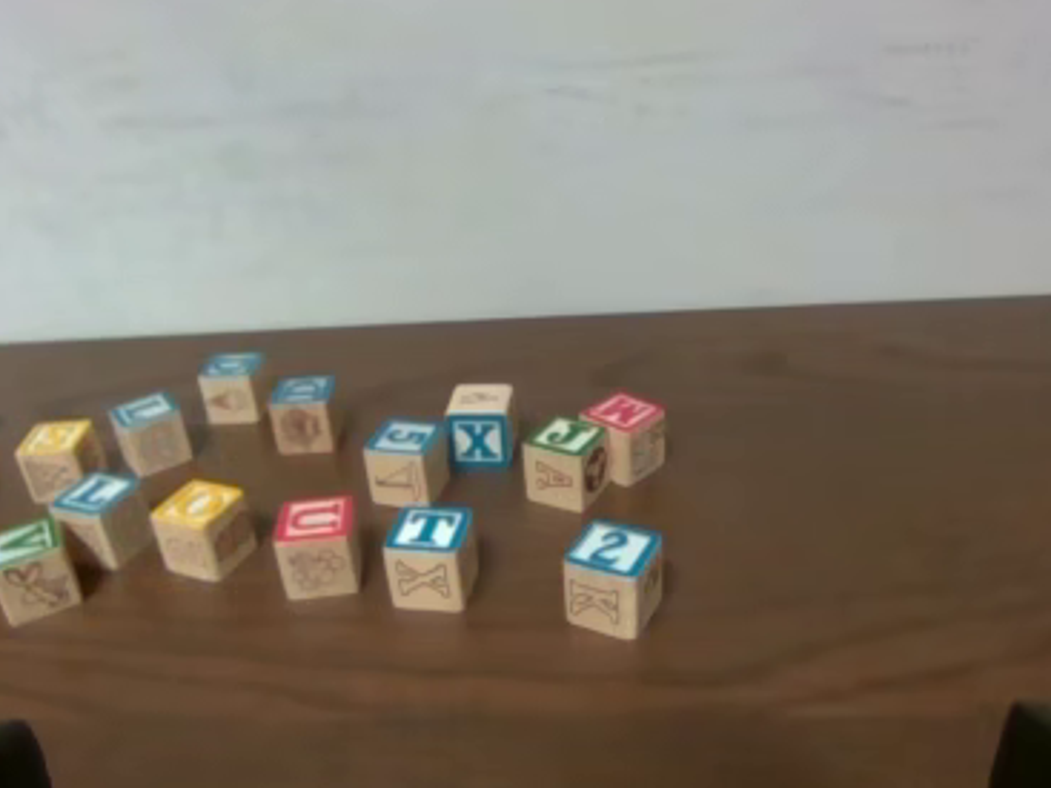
The wooden block located at <617, 554> is roughly 1.4 inches across.
The cube located at <319, 528> is roughly 1.3 inches across.
distance from the wooden block located at <617, 554> to the cube located at <319, 528> is roughly 4.8 inches
The cube located at <319, 528> lies at roughly 14.8 inches from the camera.
The camera depth at the wooden block located at <617, 554> is 13.6 inches.
